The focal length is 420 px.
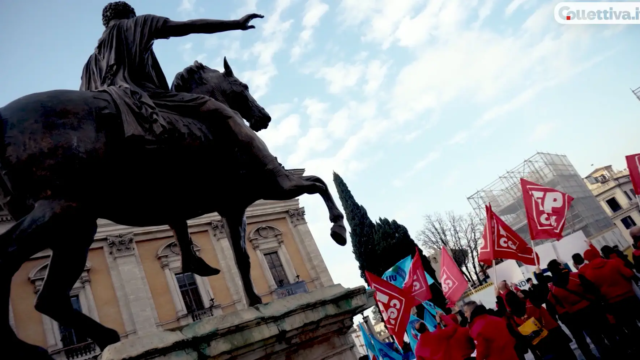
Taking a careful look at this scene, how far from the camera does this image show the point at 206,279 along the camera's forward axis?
22.0 meters

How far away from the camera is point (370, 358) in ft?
37.0

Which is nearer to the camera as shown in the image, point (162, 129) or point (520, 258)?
point (162, 129)

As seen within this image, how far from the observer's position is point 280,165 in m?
3.36

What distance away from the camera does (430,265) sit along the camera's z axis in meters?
27.0

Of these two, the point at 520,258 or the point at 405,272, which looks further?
the point at 405,272

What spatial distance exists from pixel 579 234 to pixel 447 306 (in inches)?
354

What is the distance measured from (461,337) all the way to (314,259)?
21.0 meters

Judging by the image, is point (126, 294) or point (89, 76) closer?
point (89, 76)

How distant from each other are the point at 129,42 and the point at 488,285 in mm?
23879

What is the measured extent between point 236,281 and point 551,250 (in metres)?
15.5

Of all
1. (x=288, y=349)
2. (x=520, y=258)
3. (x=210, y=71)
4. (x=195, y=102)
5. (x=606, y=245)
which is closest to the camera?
(x=288, y=349)

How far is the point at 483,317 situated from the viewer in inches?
195

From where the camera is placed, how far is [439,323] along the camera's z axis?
7.98 metres

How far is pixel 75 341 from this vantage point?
56.1ft

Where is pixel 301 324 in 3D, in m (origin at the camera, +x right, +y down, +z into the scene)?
(-0.12, 0.94, 2.71)

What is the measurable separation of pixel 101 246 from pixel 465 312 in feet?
63.0

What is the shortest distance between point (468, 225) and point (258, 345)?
42.8 metres

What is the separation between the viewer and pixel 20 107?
244 centimetres

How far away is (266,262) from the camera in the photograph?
24438 millimetres

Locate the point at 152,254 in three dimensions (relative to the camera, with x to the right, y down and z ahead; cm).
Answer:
(-870, 387, 2155)

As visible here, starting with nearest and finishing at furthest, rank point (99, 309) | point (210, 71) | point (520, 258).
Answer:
1. point (210, 71)
2. point (520, 258)
3. point (99, 309)

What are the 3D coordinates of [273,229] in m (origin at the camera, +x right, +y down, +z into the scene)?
(-2.87, 3.08, 25.94)
